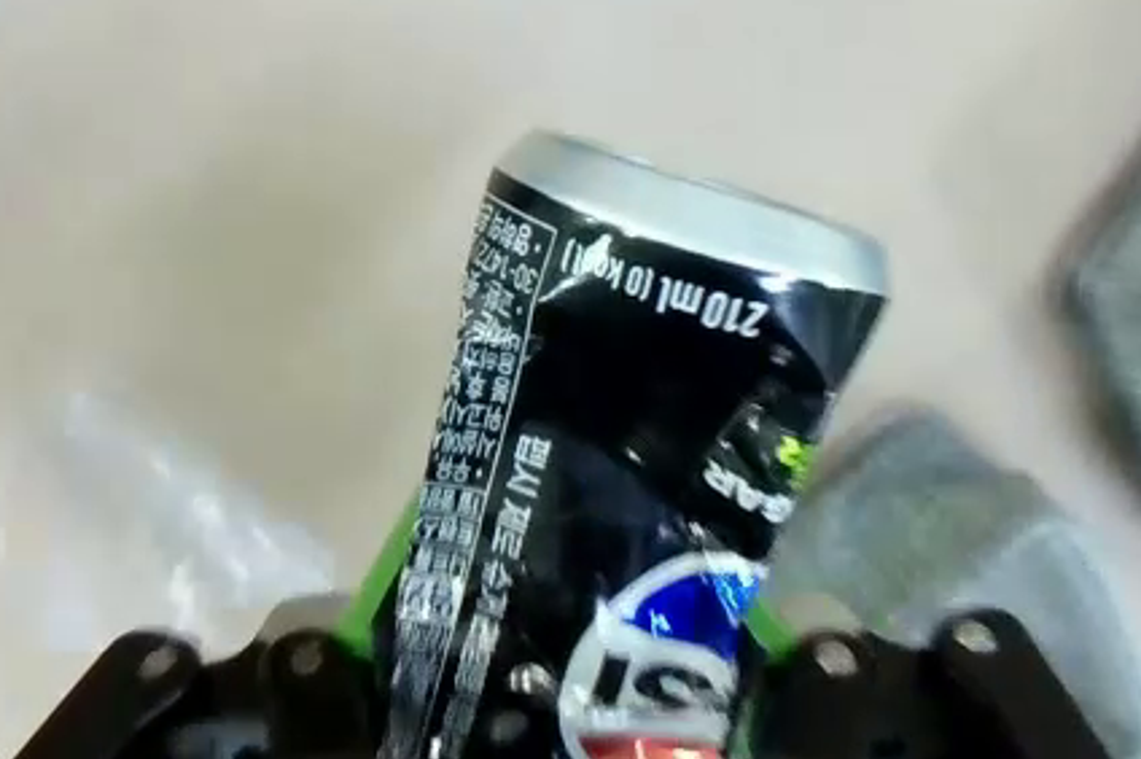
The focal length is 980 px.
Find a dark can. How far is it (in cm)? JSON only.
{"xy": [668, 329], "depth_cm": 10.0}
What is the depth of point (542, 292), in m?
0.10
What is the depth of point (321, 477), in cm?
28.1
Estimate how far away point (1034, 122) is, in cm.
28.7
